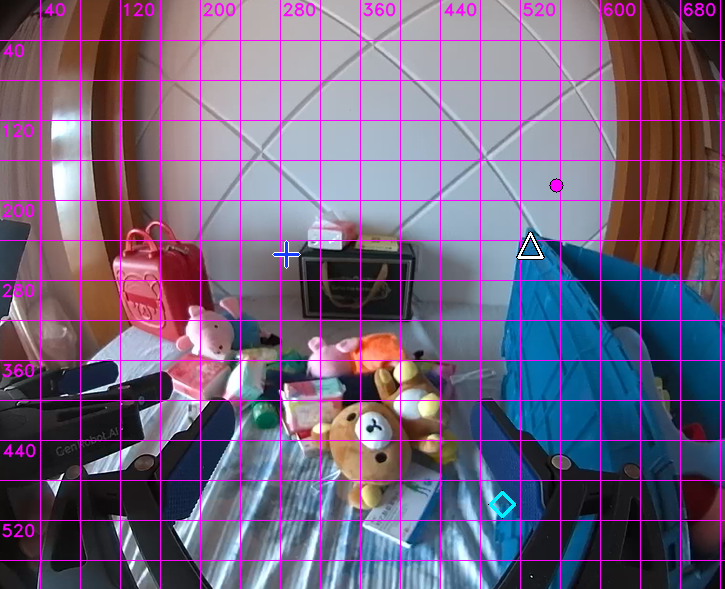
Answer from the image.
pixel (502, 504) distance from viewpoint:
11.6 inches.
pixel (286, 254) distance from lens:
31.8 inches.
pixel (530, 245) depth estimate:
16.0 inches.
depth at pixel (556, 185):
26.0 inches.
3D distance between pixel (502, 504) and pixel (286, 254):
30.4 inches.
